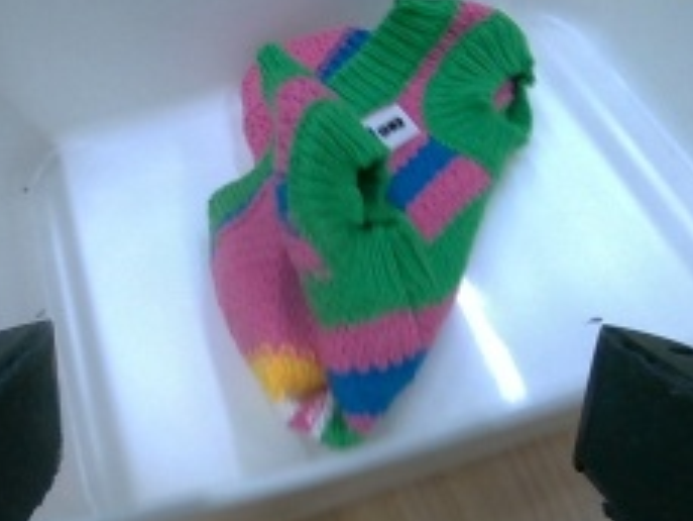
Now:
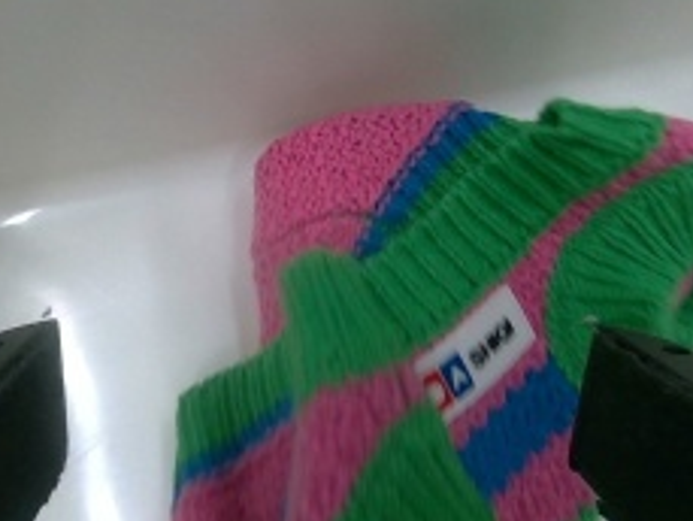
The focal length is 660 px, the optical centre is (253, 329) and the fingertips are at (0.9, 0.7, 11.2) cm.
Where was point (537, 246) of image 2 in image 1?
[410, 86]
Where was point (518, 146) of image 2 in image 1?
[383, 23]
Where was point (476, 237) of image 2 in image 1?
[373, 80]
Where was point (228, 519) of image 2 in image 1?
[242, 241]
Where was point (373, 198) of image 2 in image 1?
[310, 74]
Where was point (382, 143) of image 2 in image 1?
[312, 50]
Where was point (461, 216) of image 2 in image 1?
[362, 70]
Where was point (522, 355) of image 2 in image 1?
[412, 138]
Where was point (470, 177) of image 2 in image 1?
[362, 49]
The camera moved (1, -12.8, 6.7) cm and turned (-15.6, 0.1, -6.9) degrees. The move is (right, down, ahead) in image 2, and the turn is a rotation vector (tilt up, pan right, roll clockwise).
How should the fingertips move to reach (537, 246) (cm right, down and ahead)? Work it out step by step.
In image 1: (410, 86)
Lens distortion: small
Corrected for the turn = (410, 86) rotated by (15.6, -0.1, 6.9) degrees = (477, -121)
Disparity in y = -121 − 246 = -367 px
Pixels from centre = -121 − 329 = -450 px
Depth = (focal length × move down − pixels from centre × move ahead) ÷ disparity = (660 × (-12.8) − (-450) × 6.7) ÷ (-367) = (-8448 − (-3015)) ÷ (-367) = -5433 ÷ (-367) = 14.8 cm
Right of the camera = (x − centre x) × depth ÷ focal length = (537 − 253) × 14.8 ÷ 660 = 6.4 cm
Down from the camera = (y − centre y) × depth ÷ focal length = (246 − 329) × 14.8 ÷ 660 = -1.9 cm
Offset = (right, down, depth) − fingertips = (6.4, -1.9, 14.8) − (0.9, 0.7, 11.2) = (5.5, -2.6, 3.6) cm
Between the fingers? no
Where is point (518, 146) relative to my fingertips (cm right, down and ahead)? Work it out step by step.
In image 1: (383, 23)
Lens distortion: small
Corrected for the turn = (383, 23) rotated by (15.6, -0.1, 6.9) degrees = (461, -210)
Disparity in y = -210 − 146 = -356 px
Pixels from centre = -210 − 329 = -539 px
Depth = (focal length × move down − pixels from centre × move ahead) ÷ disparity = (660 × (-12.8) − (-539) × 6.7) ÷ (-356) = (-8448 − (-3611.3)) ÷ (-356) = -4836.7 ÷ (-356) = 13.6 cm
Right of the camera = (x − centre x) × depth ÷ focal length = (518 − 253) × 13.6 ÷ 660 = 5.5 cm
Down from the camera = (y − centre y) × depth ÷ focal length = (146 − 329) × 13.6 ÷ 660 = -3.8 cm
Offset = (right, down, depth) − fingertips = (5.5, -3.8, 13.6) − (0.9, 0.7, 11.2) = (4.6, -4.5, 2.4) cm
Between the fingers? no
